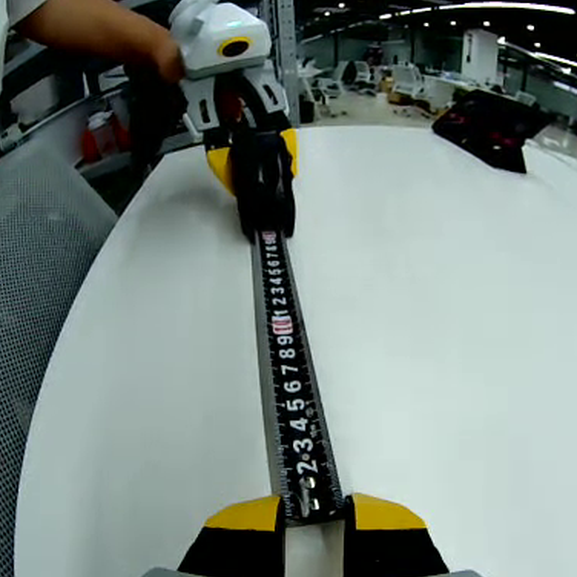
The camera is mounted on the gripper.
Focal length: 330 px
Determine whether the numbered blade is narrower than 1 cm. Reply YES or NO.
NO.
